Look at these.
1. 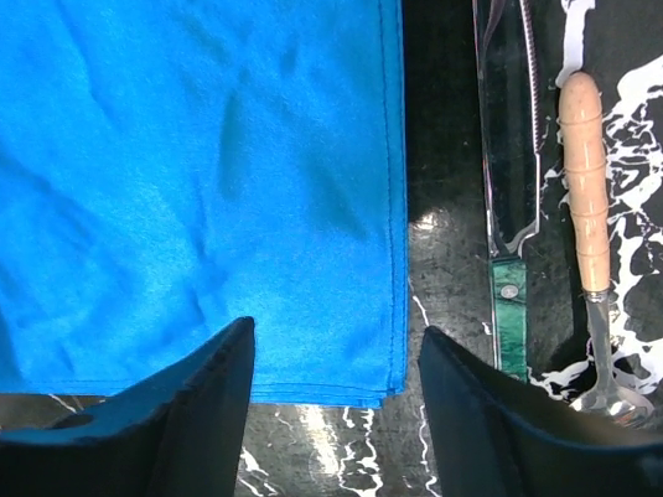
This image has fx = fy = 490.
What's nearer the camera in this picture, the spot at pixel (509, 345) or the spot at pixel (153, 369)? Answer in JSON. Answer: {"value": "spot at pixel (509, 345)"}
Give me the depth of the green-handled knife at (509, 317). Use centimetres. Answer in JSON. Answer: {"value_cm": 18.5}
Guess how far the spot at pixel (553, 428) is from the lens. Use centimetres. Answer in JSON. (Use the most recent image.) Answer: {"value_cm": 7.1}
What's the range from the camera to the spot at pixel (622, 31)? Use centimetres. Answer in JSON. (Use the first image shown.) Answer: {"value_cm": 14.0}
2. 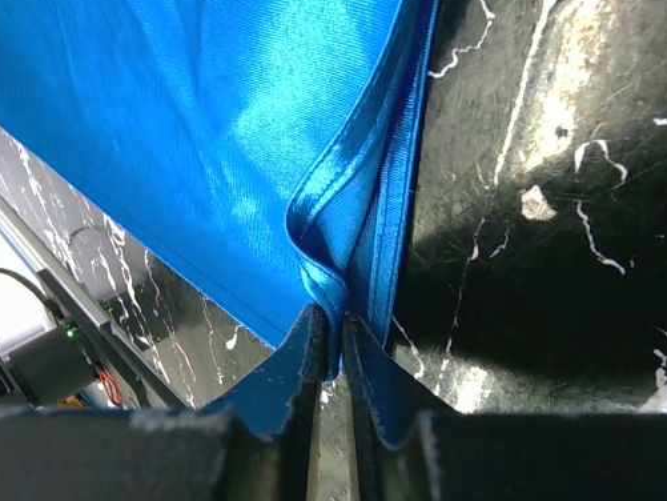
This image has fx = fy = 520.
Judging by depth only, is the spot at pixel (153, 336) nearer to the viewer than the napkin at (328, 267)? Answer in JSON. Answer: {"value": false}
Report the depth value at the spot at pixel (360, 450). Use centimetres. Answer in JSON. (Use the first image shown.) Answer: {"value_cm": 24.7}
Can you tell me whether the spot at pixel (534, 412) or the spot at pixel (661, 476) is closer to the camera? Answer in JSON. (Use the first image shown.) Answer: {"value": "spot at pixel (661, 476)"}
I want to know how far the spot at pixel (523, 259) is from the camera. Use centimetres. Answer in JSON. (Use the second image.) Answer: {"value_cm": 9.8}
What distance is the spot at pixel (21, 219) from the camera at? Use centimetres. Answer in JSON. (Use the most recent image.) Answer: {"value_cm": 50.0}
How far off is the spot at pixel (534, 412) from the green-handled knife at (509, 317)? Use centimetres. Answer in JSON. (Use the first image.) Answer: {"value_cm": 11.1}
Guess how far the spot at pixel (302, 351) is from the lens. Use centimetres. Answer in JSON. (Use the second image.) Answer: {"value_cm": 10.9}
